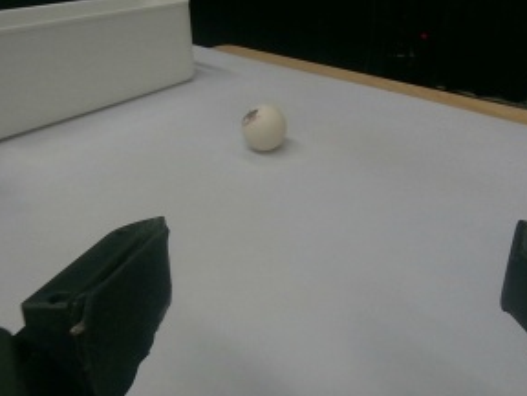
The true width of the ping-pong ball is 38 mm.
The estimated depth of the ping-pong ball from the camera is 336 mm.
